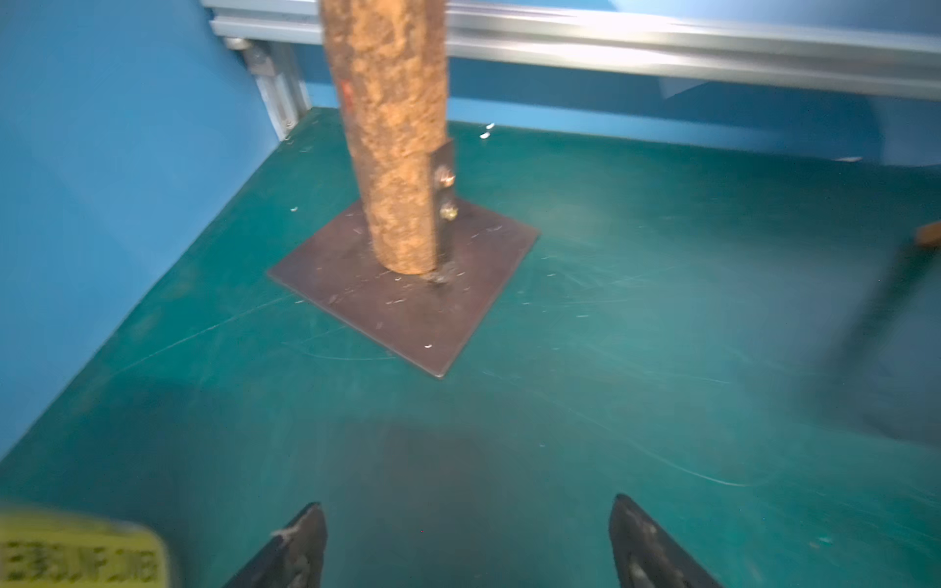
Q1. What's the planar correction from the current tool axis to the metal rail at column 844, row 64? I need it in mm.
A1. 279 mm to the right and 132 mm up

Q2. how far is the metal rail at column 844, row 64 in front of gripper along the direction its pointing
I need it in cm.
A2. 23.2 cm

